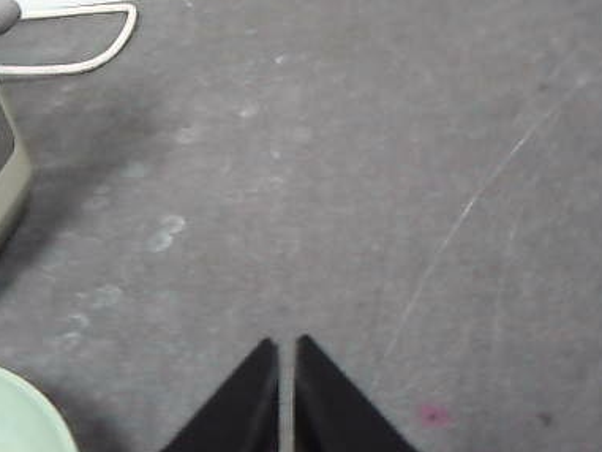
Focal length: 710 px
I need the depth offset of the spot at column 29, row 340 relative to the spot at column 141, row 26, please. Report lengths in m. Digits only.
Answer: -0.326
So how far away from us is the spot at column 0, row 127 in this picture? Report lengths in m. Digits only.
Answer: 0.362
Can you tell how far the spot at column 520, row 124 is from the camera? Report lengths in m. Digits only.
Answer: 0.416
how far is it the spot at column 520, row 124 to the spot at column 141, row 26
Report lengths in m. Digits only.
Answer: 0.380
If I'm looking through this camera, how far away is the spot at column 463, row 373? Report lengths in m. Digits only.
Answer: 0.274
